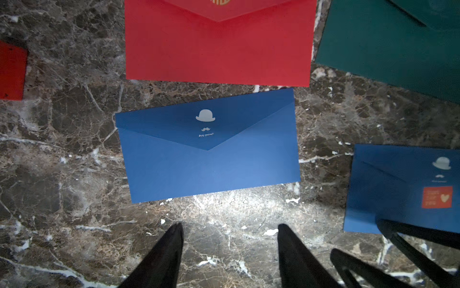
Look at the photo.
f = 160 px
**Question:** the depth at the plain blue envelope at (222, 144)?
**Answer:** around 0.203 metres

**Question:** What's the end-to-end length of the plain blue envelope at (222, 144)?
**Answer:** around 0.219 metres

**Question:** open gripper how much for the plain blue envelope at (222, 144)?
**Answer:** around 0.109 metres

